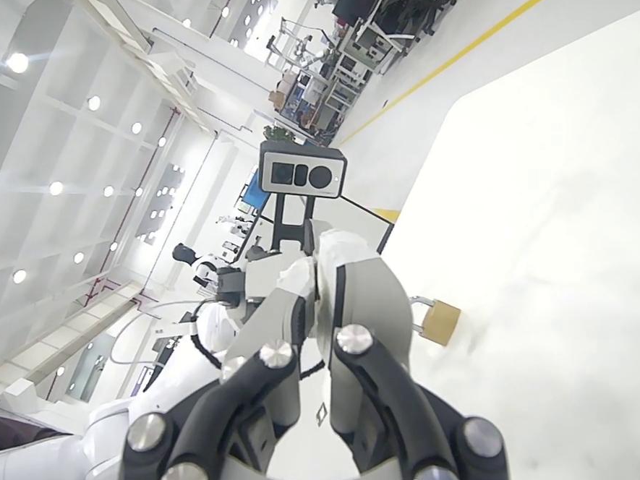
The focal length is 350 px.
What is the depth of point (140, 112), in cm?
554.6
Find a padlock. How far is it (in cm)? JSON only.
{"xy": [439, 322], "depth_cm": 37.5}
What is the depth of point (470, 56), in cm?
255.7
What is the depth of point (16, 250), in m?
4.289
